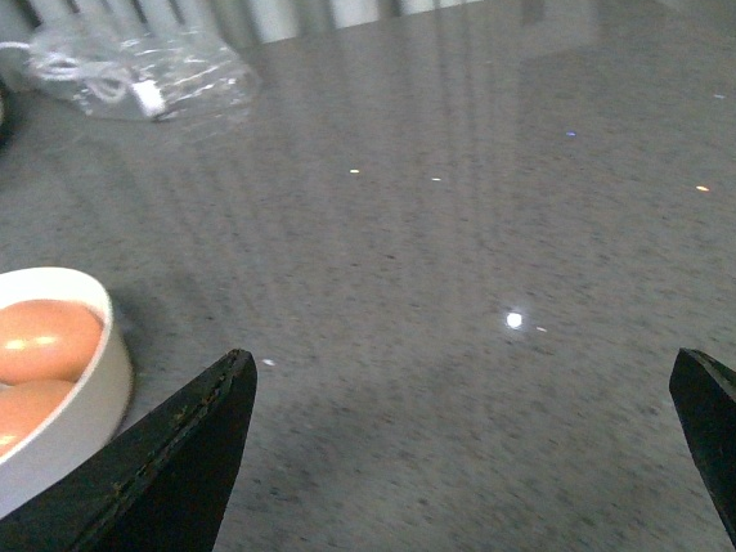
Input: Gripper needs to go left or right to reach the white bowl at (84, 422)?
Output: Left.
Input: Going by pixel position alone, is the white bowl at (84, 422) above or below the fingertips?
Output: In the 2D image, the white bowl at (84, 422) is below the fingertips.
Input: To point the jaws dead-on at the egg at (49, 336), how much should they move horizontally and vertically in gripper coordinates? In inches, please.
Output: Go 6.9 inches to the left and 3.2 inches down.
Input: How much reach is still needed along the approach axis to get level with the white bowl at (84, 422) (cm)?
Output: About 6.3 centimeters along the axis.
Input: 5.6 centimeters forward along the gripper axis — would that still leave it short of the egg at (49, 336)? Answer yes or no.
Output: yes
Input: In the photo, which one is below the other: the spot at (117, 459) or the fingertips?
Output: In the photo, the spot at (117, 459) is below the fingertips.
